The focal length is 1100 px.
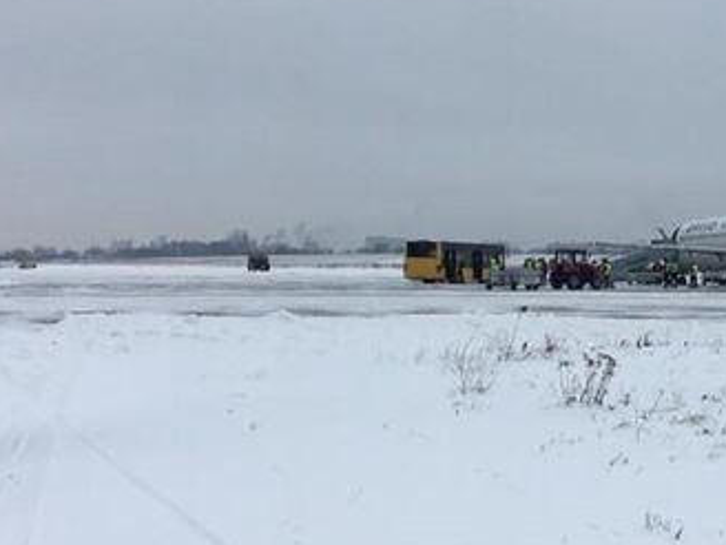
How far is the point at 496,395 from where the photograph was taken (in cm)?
1223

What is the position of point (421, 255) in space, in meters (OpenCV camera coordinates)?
(3.47, -0.96, 63.90)

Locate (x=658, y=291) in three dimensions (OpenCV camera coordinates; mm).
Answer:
(13906, 902, 50511)

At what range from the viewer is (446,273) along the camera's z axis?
62729 mm

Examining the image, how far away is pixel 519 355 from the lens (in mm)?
16383

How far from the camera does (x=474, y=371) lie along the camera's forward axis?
13811 millimetres

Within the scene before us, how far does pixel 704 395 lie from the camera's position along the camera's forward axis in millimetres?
11649

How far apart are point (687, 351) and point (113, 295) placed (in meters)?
29.4

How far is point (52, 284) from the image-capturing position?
188 ft

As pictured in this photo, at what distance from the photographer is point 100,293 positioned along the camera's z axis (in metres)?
44.7

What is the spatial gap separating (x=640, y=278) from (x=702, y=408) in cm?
5524

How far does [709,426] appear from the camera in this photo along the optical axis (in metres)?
9.96

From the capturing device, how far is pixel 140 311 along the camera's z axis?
98.0ft

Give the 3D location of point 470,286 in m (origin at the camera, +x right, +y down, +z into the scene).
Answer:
(5.59, 0.75, 56.58)
